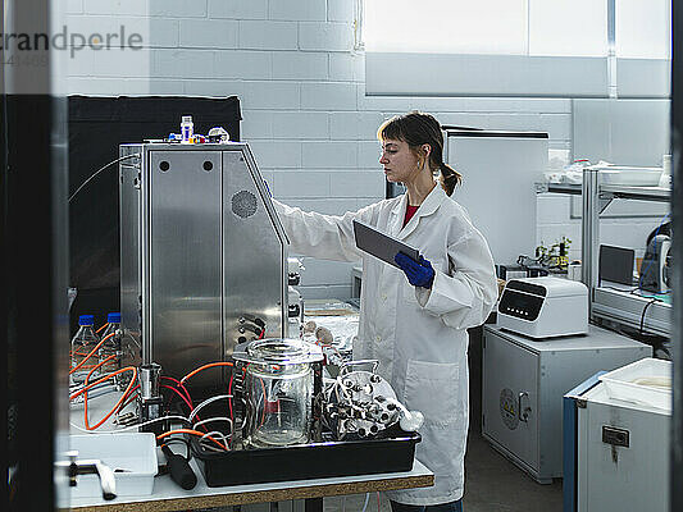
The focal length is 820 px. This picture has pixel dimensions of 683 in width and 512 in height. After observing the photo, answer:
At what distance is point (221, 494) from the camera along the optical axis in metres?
1.63

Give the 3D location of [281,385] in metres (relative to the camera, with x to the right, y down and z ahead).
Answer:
(-0.13, 0.28, 1.75)

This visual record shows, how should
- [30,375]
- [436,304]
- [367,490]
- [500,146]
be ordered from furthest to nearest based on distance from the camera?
1. [500,146]
2. [436,304]
3. [367,490]
4. [30,375]

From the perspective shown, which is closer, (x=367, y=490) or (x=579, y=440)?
(x=367, y=490)

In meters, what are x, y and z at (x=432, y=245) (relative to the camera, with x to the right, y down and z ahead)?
(0.29, -0.03, 2.62)

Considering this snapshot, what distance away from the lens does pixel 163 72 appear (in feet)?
14.0

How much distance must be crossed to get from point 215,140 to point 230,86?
2178 mm

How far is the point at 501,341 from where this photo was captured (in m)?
3.71

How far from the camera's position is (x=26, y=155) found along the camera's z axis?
20.3 inches

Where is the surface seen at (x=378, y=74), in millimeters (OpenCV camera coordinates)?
(204, -994, 4512)

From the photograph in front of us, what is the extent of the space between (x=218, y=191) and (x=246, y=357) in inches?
21.3

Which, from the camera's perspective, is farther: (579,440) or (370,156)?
(370,156)

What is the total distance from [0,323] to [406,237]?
2.17 m

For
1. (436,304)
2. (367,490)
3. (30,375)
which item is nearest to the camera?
(30,375)

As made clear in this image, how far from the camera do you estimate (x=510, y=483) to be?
3465mm

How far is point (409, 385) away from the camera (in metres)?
2.54

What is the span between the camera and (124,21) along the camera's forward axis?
3.85 meters

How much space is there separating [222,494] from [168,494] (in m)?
0.11

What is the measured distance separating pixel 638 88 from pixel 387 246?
10.4ft

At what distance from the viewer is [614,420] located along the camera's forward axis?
2.66m

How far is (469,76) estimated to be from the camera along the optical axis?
15.2ft

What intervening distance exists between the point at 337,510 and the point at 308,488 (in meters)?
1.73

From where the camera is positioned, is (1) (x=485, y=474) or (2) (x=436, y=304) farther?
(1) (x=485, y=474)
